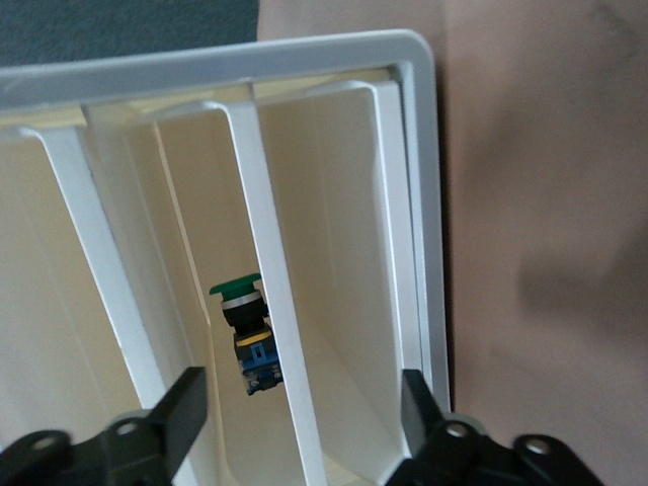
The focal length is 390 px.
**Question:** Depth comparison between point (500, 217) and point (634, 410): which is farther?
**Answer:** point (500, 217)

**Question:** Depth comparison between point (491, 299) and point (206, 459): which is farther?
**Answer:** point (206, 459)

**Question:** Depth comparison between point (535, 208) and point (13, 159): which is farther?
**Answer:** point (13, 159)

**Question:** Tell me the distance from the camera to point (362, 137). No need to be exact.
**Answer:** about 204 millimetres

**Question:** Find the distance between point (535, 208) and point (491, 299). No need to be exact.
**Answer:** about 53 millimetres

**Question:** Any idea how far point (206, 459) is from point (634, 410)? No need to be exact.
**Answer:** about 219 millimetres

